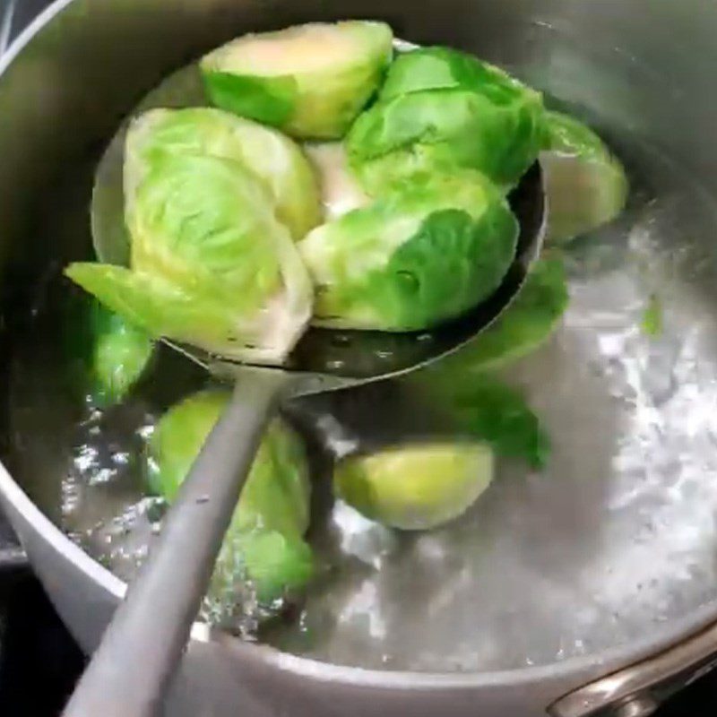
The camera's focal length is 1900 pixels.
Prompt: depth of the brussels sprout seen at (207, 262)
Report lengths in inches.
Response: 12.6

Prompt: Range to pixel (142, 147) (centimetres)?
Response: 34.8

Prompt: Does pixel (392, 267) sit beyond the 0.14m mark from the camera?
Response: Yes.

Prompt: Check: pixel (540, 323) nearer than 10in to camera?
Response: No.

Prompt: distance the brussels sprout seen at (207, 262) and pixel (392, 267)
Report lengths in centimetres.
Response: 3.2

